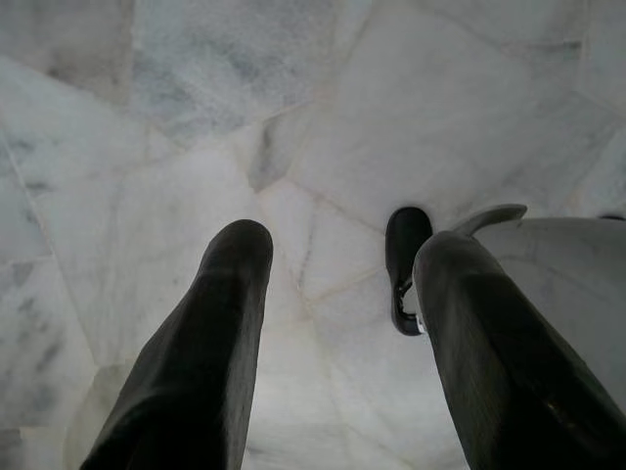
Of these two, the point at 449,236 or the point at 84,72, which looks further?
the point at 84,72

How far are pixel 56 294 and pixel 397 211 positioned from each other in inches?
23.64

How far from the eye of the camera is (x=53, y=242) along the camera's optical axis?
67.4 centimetres

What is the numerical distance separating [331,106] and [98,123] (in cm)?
37.3

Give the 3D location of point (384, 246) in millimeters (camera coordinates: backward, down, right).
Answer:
(-619, 20, 107)

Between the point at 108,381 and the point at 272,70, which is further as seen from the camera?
the point at 108,381

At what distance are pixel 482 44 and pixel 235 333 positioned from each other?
0.62m

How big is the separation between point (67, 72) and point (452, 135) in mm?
603

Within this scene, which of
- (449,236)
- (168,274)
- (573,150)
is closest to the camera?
(449,236)

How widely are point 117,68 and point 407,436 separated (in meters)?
0.75

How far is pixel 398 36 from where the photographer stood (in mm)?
570

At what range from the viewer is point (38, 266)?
26.89 inches

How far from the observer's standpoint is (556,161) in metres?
0.58

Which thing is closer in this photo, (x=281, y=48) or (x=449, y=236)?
(x=449, y=236)

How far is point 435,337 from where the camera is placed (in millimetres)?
91

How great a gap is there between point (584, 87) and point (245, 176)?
0.51 m

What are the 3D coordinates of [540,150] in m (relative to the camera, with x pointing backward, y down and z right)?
(-0.576, -0.121, 0.328)

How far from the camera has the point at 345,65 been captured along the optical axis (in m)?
0.58

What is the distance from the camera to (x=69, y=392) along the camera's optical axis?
716mm

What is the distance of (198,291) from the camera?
72 mm

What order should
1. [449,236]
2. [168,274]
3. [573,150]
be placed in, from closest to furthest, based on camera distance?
[449,236] → [573,150] → [168,274]

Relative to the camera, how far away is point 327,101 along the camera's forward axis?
59.4 cm

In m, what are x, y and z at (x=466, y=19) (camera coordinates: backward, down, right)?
(-0.558, -0.302, 0.213)
